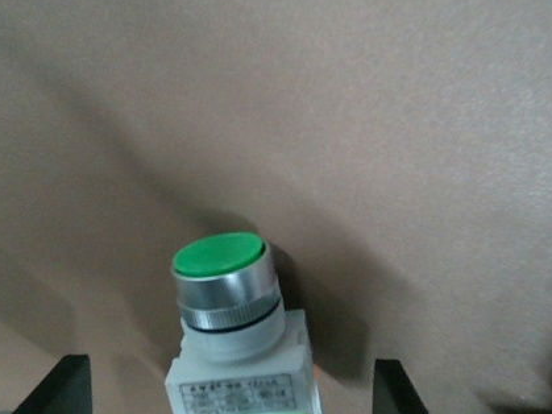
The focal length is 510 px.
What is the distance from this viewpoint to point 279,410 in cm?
12.7

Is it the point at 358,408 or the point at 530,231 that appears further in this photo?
the point at 358,408

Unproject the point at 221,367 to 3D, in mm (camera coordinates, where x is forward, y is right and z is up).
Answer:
(127, -13, -40)

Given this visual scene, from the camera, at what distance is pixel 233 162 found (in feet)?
0.455

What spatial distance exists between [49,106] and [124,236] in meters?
0.041

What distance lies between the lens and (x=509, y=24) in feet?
0.404

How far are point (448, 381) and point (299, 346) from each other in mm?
55

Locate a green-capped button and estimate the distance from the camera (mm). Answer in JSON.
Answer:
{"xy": [232, 340], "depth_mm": 124}

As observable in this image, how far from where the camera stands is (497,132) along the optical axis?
0.432 feet

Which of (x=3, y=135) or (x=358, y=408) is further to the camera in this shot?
(x=358, y=408)

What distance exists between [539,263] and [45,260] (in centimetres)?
14.2

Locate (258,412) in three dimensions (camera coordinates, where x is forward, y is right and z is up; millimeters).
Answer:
(128, -4, -51)

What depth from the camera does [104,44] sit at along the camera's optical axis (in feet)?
0.428

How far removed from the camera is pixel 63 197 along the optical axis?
145 mm

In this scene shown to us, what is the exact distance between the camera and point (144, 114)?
0.136 meters

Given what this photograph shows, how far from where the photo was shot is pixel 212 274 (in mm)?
121

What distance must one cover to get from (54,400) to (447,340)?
0.109 metres
